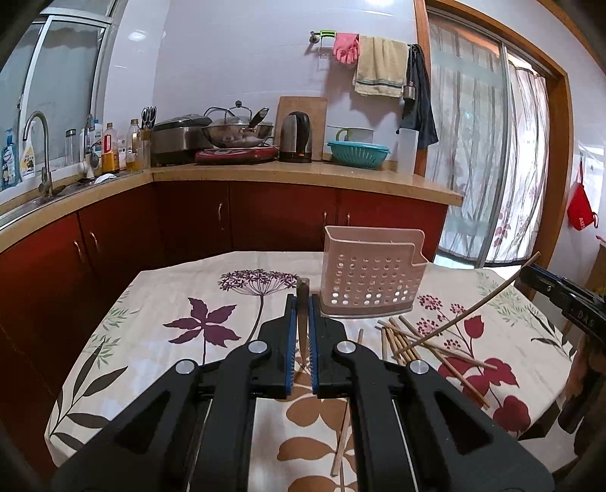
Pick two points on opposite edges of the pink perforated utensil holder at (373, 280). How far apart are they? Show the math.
Real size ≈ 15.7 cm
Opposite edges: (371, 317), (376, 227)
Apparent size = sqrt((376 - 371)^2 + (317 - 227)^2) = 90 px
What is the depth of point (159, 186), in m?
0.77
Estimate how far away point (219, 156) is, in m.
0.80
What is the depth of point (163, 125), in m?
0.81
